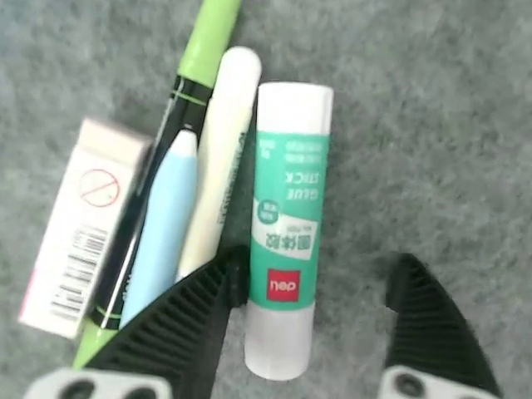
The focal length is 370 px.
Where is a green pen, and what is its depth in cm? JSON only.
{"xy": [187, 92], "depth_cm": 10.6}
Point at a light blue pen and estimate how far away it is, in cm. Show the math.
Pixel: (161, 224)
Edges: (143, 226), (185, 236)
Apparent span = sqrt((185 - 143)^2 + (236 - 226)^2) = 43 px
True span ≈ 1.2 cm
Depth = focal length * true span / apparent span = 370 * 1.2 / 43 = 10.3 cm
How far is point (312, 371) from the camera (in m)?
0.131
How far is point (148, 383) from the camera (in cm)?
7.4
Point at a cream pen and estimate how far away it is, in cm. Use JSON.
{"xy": [220, 158], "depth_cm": 10.9}
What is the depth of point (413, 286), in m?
0.105
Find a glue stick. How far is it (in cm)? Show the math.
Pixel: (287, 250)
Edges: (280, 380), (296, 82)
Apparent span = sqrt((296 - 280)^2 + (380 - 82)^2) = 298 px
True span ≈ 8.8 cm
Depth = focal length * true span / apparent span = 370 * 8.8 / 298 = 10.9 cm
